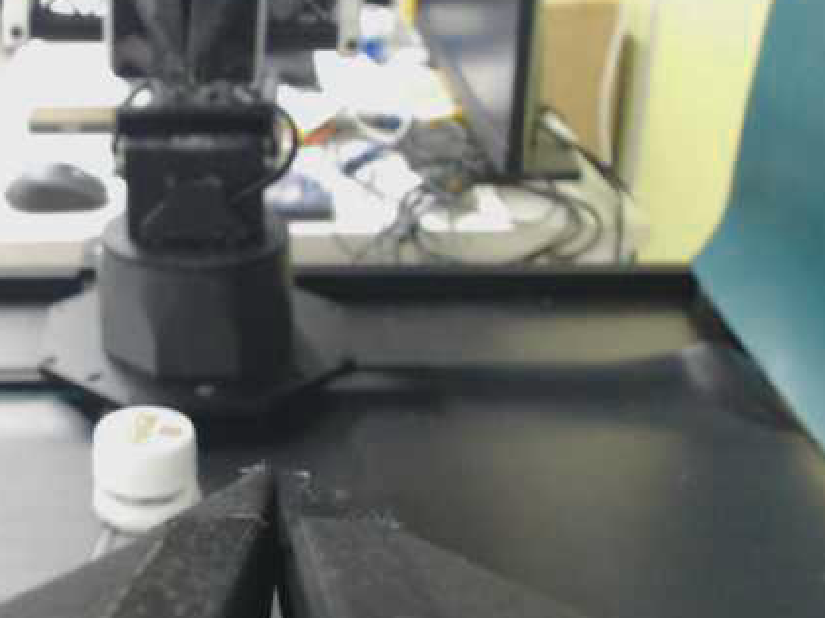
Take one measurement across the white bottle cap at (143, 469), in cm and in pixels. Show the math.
Actual size: about 3.1 cm
Endpoints: (95, 471), (197, 467)
Size in the image = sqrt((197 - 95)^2 + (471 - 467)^2) = 102 px
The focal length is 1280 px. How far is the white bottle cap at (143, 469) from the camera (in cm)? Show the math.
Distance from the camera = focal length * actual size / size in the image = 1280 * 3.1 / 102 = 38.9 cm
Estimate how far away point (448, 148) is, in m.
1.25
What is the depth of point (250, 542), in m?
0.12
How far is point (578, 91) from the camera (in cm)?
239.2
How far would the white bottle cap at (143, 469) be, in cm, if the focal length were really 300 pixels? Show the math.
Distance from the camera = focal length * actual size / size in the image = 300 * 3.1 / 102 = 9.1 cm
